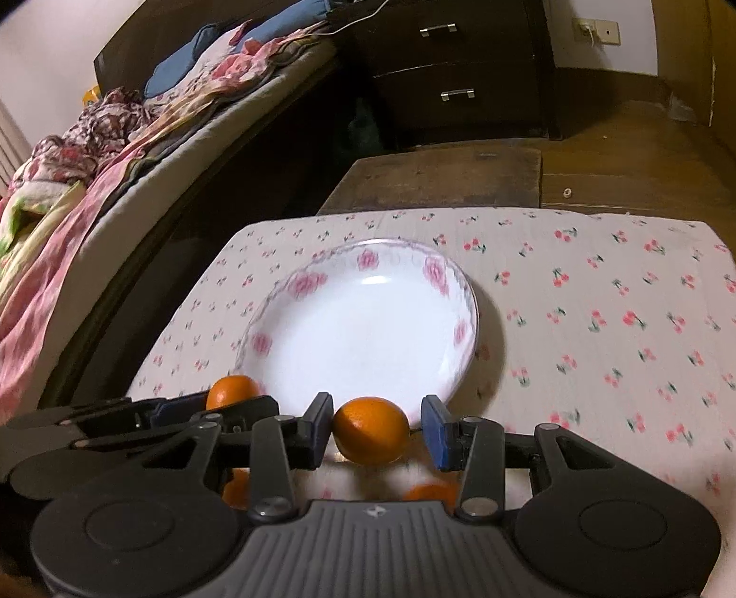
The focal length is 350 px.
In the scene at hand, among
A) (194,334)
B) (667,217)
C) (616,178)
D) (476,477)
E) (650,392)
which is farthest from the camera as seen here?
(616,178)

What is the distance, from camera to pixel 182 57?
98.0 cm

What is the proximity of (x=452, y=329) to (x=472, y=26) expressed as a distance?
847 mm

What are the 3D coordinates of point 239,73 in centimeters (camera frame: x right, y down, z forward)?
(-27.1, -47.8, 59.5)

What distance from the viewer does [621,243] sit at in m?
0.233

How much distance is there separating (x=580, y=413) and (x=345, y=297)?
20.8cm

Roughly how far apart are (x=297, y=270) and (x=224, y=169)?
1.142 feet

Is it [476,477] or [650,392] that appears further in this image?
[650,392]

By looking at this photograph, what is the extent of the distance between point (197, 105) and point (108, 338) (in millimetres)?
415

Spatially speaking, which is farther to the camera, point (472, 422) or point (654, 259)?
point (654, 259)

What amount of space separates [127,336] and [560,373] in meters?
0.475

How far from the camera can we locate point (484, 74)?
0.759m

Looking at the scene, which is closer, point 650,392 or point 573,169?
point 650,392

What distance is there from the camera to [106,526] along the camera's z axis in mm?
38

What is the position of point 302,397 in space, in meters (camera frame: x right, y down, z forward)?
(-0.049, 0.074, 0.256)

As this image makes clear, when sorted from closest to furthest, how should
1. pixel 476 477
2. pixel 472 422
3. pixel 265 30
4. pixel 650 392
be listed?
1. pixel 476 477
2. pixel 472 422
3. pixel 650 392
4. pixel 265 30

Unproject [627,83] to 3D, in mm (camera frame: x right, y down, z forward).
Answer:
(933, -809, 835)

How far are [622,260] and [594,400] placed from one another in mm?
123

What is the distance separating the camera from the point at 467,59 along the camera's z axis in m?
0.741

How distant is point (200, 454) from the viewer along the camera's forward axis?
0.070m

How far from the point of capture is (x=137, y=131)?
2.970 feet

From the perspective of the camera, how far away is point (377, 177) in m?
0.470

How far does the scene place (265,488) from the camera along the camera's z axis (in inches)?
2.39
